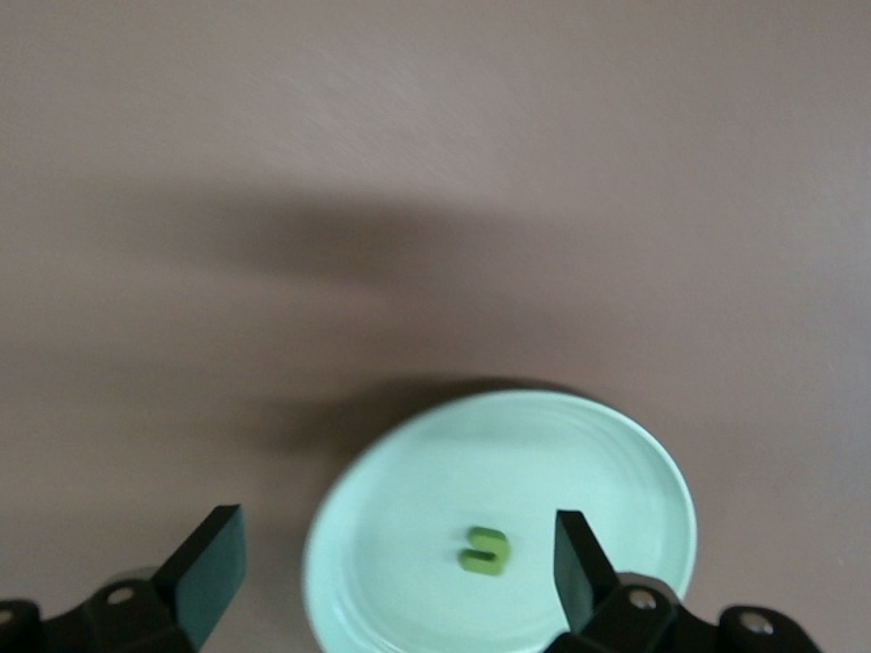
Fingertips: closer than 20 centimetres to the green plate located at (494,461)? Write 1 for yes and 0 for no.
1
